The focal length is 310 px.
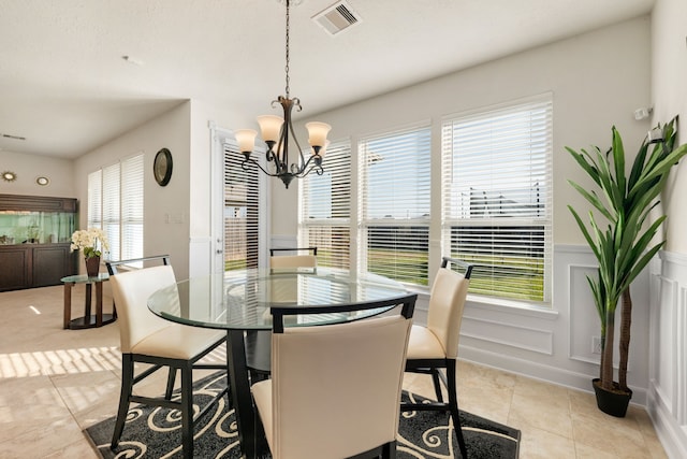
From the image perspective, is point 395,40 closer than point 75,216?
Yes

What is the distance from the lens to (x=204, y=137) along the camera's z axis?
12.0 ft

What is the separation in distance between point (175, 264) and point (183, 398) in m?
2.52

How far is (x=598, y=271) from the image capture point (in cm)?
214

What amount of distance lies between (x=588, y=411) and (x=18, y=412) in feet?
11.9

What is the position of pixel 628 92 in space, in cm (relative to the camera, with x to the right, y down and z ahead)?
(197, -94, 217)

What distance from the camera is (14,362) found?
2.69 metres

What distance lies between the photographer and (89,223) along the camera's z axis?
243 inches

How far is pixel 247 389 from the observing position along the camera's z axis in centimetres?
142

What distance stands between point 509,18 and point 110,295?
245 inches

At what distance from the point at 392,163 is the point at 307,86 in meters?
1.18

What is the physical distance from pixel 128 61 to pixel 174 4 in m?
1.05

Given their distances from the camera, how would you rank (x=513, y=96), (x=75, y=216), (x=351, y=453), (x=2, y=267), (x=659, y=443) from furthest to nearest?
(x=75, y=216) > (x=2, y=267) > (x=513, y=96) > (x=659, y=443) > (x=351, y=453)

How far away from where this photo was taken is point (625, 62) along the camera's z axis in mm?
2178

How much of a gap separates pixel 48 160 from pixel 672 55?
366 inches

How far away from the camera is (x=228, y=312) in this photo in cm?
145

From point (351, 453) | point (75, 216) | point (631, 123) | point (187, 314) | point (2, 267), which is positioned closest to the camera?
point (351, 453)

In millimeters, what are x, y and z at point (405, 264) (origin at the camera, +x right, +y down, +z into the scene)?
(646, 371, 3283)

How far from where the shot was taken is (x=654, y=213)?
6.79 ft

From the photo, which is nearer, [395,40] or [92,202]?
[395,40]

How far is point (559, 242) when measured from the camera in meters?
2.39

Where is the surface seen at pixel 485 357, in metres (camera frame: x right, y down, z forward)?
(1.22, 1.10, 2.69)

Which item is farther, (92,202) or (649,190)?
(92,202)
